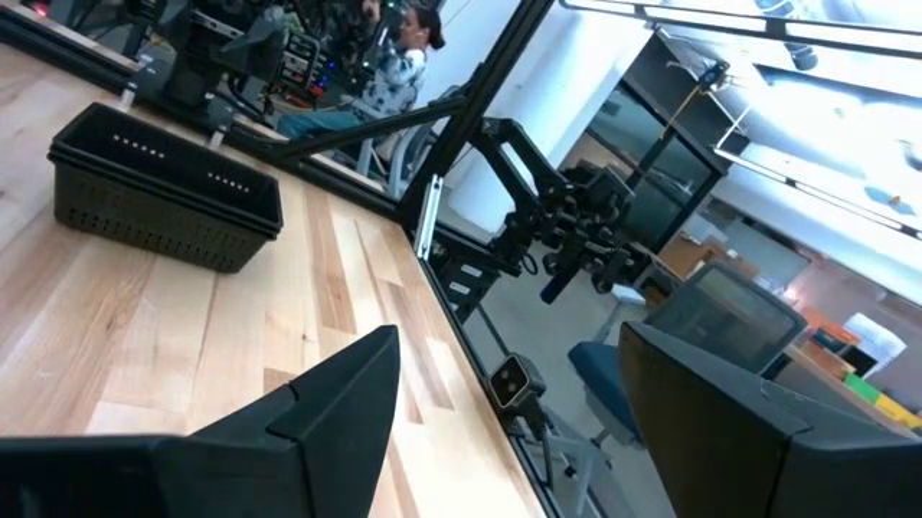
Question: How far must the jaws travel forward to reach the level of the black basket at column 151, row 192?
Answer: 23.8 cm

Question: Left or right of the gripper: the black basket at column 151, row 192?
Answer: left

